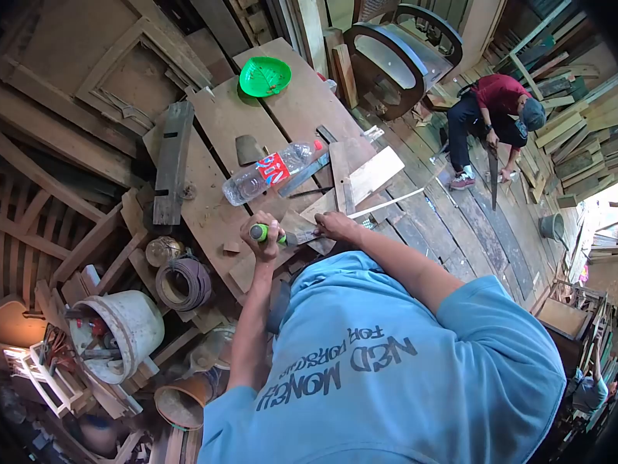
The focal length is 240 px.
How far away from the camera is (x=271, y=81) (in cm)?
72.2

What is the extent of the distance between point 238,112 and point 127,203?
0.612m

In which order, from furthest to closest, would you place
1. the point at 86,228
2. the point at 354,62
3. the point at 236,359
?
1. the point at 354,62
2. the point at 86,228
3. the point at 236,359

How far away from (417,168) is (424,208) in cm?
26.8

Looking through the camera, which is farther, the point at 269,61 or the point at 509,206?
the point at 509,206

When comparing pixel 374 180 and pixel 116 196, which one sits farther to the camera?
pixel 116 196

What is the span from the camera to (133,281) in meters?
1.151

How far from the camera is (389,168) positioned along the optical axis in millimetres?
723

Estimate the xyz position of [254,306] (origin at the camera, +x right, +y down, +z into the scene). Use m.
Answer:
(-0.107, 0.146, 0.443)

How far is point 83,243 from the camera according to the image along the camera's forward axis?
2.791 feet

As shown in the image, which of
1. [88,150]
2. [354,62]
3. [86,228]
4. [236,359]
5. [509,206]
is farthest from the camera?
[509,206]

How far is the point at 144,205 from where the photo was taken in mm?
778

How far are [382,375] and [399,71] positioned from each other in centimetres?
139.8

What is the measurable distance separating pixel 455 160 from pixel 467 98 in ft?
1.965

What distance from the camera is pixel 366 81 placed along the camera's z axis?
132.0cm

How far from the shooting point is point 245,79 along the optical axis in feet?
2.285

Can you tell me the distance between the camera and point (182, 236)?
0.775 m

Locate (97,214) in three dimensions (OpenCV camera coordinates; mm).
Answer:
(-996, -92, 791)

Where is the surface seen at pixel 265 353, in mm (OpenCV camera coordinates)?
(-84, 240, 420)

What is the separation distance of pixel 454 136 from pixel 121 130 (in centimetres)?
187.6

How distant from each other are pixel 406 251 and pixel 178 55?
3.142 ft

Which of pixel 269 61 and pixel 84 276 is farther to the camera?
pixel 84 276

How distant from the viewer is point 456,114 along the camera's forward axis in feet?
4.220
